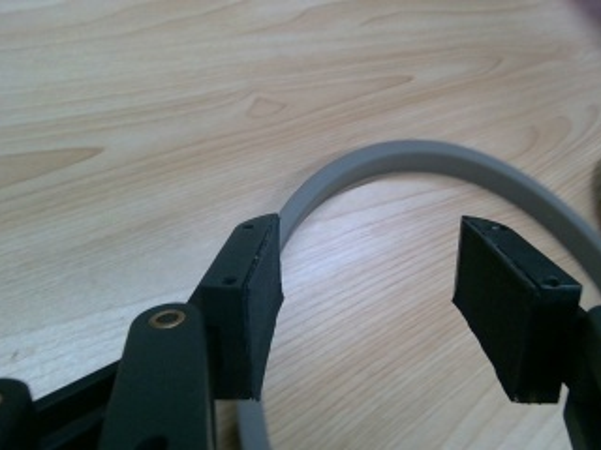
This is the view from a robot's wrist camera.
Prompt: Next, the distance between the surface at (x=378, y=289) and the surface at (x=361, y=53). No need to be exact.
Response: 148 millimeters

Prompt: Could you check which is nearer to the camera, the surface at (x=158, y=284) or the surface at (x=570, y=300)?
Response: the surface at (x=570, y=300)

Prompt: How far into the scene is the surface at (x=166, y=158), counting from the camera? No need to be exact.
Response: 167 millimeters

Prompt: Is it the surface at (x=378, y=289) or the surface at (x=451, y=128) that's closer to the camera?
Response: the surface at (x=378, y=289)

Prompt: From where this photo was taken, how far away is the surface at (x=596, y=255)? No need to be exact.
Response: 202 millimeters

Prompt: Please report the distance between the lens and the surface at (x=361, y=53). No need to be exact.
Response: 239 millimeters

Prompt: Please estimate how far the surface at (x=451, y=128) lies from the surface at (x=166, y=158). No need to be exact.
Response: 159 millimeters

